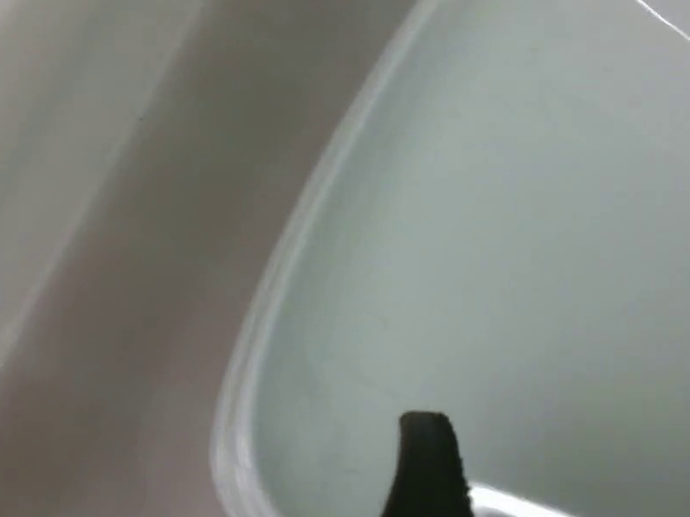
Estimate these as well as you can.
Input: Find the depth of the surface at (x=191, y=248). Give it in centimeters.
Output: The distance between the lens and the surface at (x=191, y=248) is 23.2 centimeters.
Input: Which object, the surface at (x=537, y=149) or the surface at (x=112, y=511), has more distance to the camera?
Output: Of the surface at (x=537, y=149) and the surface at (x=112, y=511), the camera is farther from the surface at (x=537, y=149).
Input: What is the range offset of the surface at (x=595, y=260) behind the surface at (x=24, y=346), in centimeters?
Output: The distance from the camera to the surface at (x=595, y=260) minus the distance to the surface at (x=24, y=346) comes out to 4.7 centimeters.
